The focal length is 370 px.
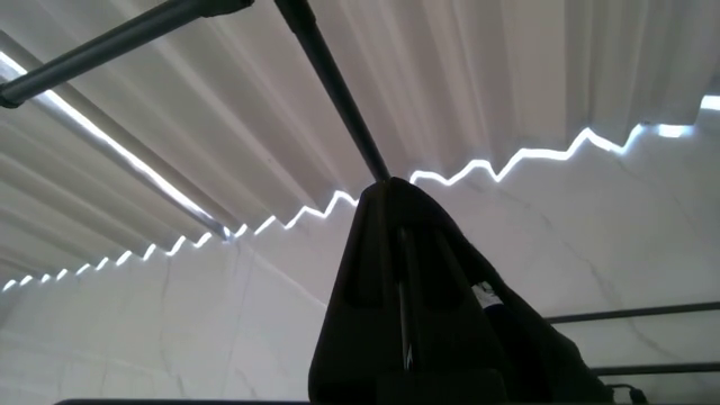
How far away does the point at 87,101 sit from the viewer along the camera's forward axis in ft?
3.652

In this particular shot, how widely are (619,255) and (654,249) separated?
9.0 centimetres

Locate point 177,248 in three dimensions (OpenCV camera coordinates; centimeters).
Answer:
(-90.0, 21.9, 182.6)

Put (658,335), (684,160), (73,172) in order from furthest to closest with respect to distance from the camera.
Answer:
(73,172) → (684,160) → (658,335)

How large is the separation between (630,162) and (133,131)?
1653 millimetres

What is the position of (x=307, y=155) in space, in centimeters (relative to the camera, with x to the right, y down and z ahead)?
(-17.8, -17.3, 131.4)

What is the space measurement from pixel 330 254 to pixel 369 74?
735 millimetres

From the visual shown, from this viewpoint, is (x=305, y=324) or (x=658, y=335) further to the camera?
(x=305, y=324)

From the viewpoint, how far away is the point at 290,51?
0.965 m

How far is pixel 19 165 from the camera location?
4.404ft

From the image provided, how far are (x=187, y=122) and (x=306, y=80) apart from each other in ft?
1.359

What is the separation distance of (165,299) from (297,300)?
2.328 feet

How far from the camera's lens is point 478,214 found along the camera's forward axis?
4.388ft

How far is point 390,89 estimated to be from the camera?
1096 mm

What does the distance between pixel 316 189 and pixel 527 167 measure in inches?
31.62

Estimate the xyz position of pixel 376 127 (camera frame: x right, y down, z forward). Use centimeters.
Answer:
(6.4, -25.8, 124.0)

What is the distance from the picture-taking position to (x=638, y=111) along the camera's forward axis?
1.194 m

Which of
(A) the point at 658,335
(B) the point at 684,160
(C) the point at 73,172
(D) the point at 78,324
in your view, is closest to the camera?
(A) the point at 658,335

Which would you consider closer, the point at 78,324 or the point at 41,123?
the point at 41,123

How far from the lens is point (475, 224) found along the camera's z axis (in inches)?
51.95

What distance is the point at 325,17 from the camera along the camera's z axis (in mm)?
913

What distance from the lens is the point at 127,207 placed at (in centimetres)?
157.0
